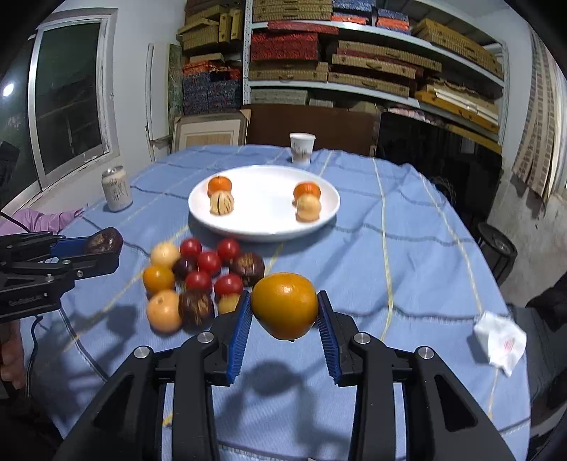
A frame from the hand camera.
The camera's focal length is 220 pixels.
Q1. If you ran a tape measure from the lens to each object, which of the paper cup or the small dark purple round fruit at pixel (195,304) would give the smaller reading?
A1. the small dark purple round fruit

Q2. If this photo were flipped top-to-bottom, would the plain yellow-orange fruit at pixel (282,300) appear to the left or right of the small dark purple round fruit at pixel (195,304)?
A2. right

Q3. If the small dark purple round fruit at pixel (195,304) shifted slightly left in the frame, would the horizontal distance between the small dark purple round fruit at pixel (195,304) and the paper cup shrink?
A3. no

Q4. A laser rangefinder at the camera fires one pulse that strikes both the small dark purple round fruit at pixel (195,304) and the plain yellow-orange fruit at pixel (282,300). Does the reflection off the small dark purple round fruit at pixel (195,304) come back earlier?
A4. no

Q5. If an ultrasonic sensor beside the lens pinged both, which echo would return last: the plain yellow-orange fruit at pixel (282,300) or the paper cup?
A5. the paper cup

Q6. In pixel coordinates with the origin at the top-left and y increasing downward, which has the smaller y value: the paper cup or the small dark purple round fruit at pixel (195,304)?
A6. the paper cup

